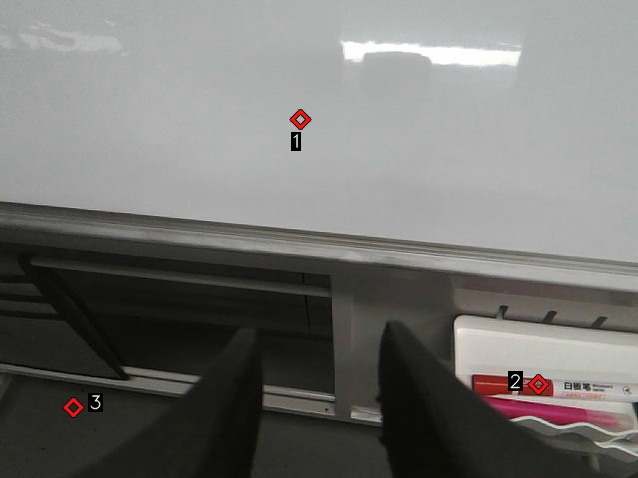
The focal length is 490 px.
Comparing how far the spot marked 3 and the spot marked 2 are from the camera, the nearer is the spot marked 2.
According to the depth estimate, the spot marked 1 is 0.30 m from the camera.
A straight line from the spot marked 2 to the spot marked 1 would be 0.30 m long.
